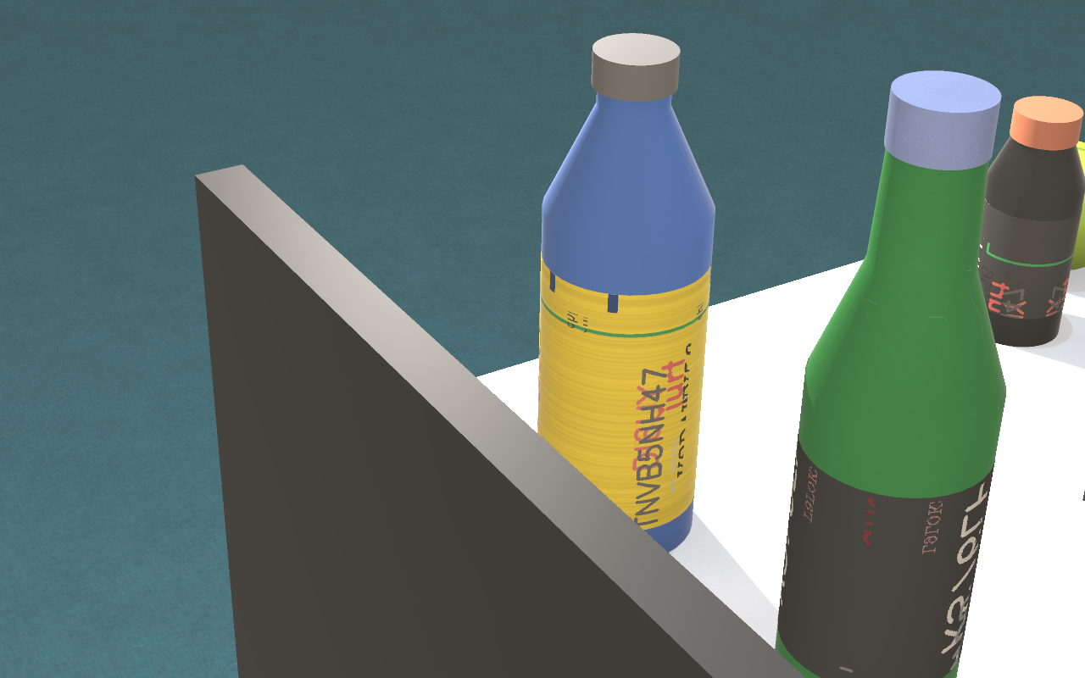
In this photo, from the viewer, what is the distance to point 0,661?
77.67 inches

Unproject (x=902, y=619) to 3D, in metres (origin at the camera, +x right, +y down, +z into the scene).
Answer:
(0.110, 0.086, 0.553)

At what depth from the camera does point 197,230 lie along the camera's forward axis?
9.414 ft

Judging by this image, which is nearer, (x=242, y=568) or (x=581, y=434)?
(x=581, y=434)

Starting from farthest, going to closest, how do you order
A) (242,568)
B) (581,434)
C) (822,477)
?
(242,568), (581,434), (822,477)

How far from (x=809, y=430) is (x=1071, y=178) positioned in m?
0.312

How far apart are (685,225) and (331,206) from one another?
2368 mm

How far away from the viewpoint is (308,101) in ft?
10.907

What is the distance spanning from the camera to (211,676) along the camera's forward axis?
195.8 cm

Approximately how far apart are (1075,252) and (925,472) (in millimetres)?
383

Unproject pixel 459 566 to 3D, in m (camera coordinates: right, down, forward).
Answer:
(-0.026, 0.072, 0.570)

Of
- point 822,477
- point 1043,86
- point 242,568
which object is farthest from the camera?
point 1043,86

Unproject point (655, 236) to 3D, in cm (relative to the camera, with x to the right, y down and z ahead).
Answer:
(3.9, -3.5, 61.9)

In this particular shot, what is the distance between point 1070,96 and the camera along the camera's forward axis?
341.3 cm

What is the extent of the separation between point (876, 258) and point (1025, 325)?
0.337 meters

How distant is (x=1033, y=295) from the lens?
82.0 cm

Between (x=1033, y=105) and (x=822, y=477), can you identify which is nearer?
(x=822, y=477)

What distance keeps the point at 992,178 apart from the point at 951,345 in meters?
0.317

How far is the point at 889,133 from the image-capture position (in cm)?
50.0

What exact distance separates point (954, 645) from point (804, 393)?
98mm

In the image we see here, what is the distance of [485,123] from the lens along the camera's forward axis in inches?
128.07

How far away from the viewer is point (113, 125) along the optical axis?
3216 millimetres
